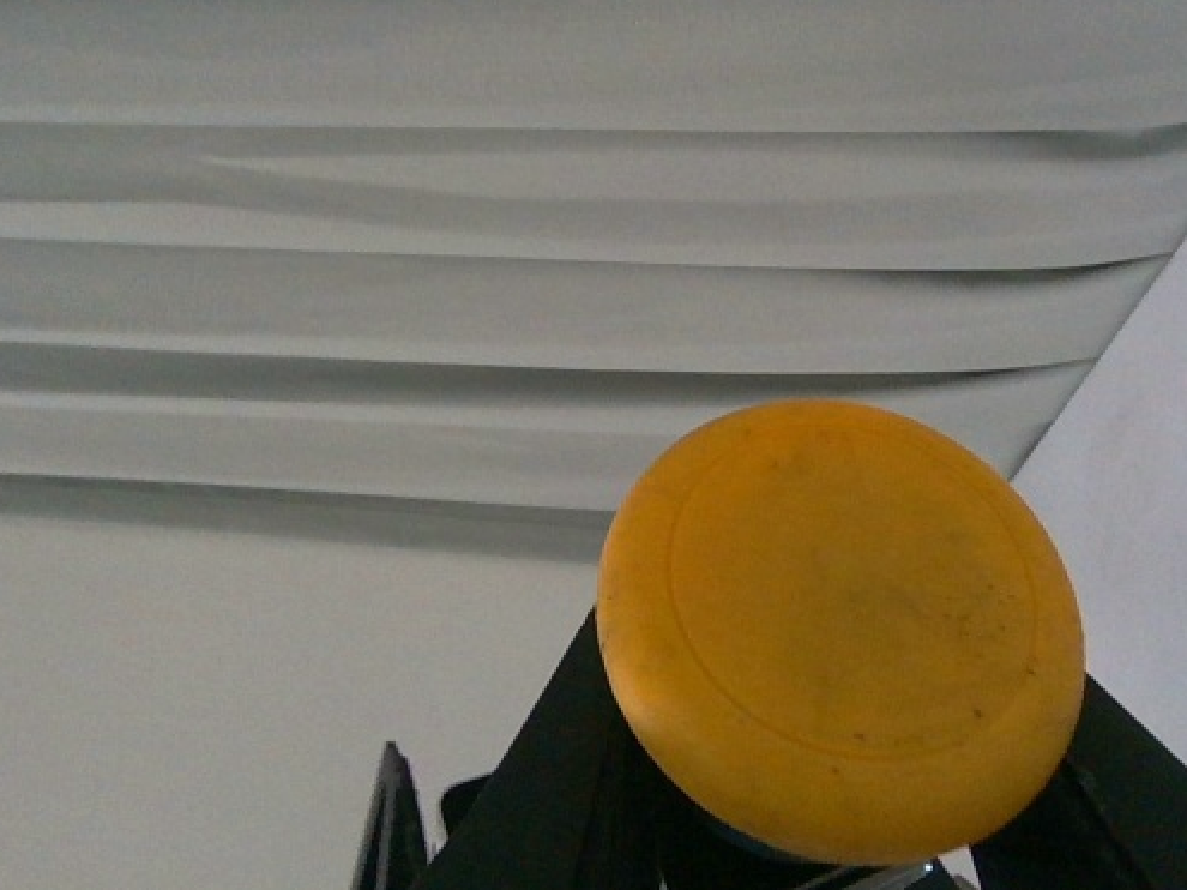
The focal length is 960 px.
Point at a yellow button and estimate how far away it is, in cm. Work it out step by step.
Location: (842, 639)
Edge pixels: (614, 519), (1065, 745)
Apparent size = sqrt((1065 - 614)^2 + (745 - 519)^2) = 504 px
Physical size ≈ 3.6 cm
Depth = focal length * physical size / apparent size = 960 * 3.6 / 504 = 6.9 cm
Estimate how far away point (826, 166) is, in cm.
46.4
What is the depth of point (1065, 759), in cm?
6.9
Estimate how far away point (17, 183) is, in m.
0.453
